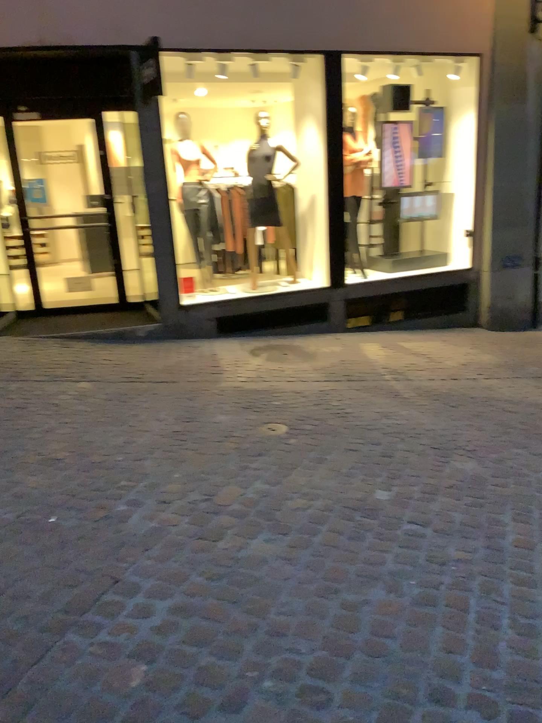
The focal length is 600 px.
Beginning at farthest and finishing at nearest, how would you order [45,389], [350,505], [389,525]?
1. [45,389]
2. [350,505]
3. [389,525]

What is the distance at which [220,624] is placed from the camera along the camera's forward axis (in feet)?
6.22

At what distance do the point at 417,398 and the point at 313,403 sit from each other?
2.80ft

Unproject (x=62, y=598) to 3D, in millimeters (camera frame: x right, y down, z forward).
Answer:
(-702, 828, 2021)

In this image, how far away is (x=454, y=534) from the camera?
2480mm

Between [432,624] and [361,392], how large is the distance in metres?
2.79

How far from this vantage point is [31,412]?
3949 millimetres

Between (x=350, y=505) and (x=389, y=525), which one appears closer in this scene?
(x=389, y=525)

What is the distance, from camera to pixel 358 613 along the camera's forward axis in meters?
1.97

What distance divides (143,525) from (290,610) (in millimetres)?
801

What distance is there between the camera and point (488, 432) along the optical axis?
3.74 metres

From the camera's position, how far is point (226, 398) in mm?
4371

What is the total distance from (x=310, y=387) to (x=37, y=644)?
3158 millimetres

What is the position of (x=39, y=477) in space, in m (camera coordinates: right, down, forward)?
(-1.14, 0.61, 2.95)

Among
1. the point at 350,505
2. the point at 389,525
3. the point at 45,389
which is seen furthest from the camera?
the point at 45,389

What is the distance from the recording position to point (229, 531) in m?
2.47

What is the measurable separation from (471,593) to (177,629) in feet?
3.32

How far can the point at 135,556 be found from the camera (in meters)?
2.27

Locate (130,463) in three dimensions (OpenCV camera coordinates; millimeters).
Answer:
(-732, 573, 3129)

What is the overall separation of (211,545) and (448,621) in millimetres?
919

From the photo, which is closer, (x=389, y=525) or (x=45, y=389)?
(x=389, y=525)

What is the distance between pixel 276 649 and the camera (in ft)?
5.87
